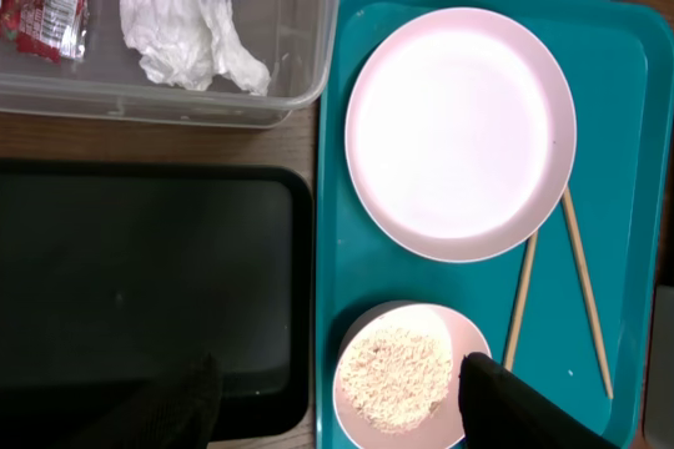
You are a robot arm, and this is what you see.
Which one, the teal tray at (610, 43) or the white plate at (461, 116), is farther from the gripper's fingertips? teal tray
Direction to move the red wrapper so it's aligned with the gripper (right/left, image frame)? right
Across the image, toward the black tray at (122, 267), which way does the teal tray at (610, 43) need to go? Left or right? left
